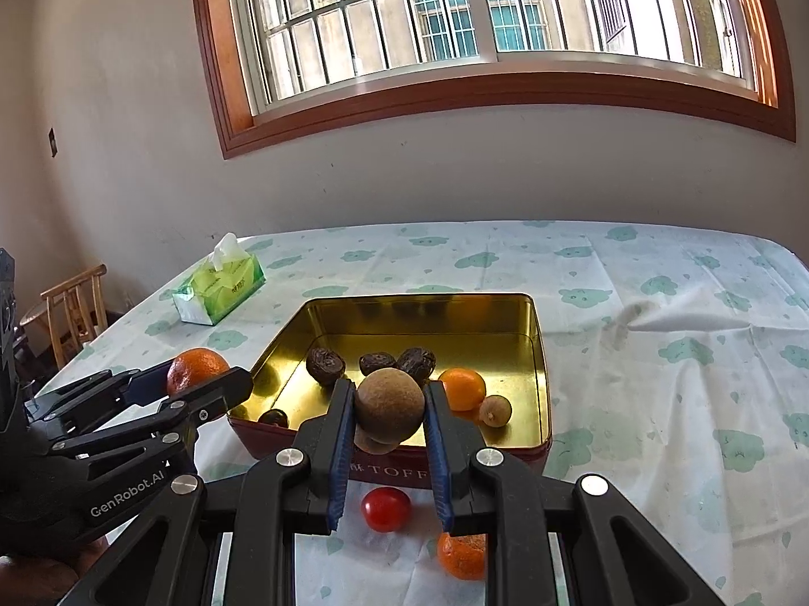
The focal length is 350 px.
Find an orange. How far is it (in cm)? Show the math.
Pixel: (466, 388)
Edges: (456, 367), (472, 409)
Size in the image = √((472 − 456)² + (409 − 367)²) = 45 px
Actual size ≈ 3.5 cm
Distance = focal length × actual size ÷ size in the image = 350 × 3.5 ÷ 45 = 27.2 cm
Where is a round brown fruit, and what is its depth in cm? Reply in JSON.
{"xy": [390, 398], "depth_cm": 10.8}
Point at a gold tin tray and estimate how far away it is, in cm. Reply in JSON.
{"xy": [491, 334], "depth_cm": 34.3}
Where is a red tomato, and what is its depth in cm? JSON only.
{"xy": [386, 506], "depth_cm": 18.4}
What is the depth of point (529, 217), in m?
0.692
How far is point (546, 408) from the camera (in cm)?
20.0
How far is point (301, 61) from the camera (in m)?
0.896
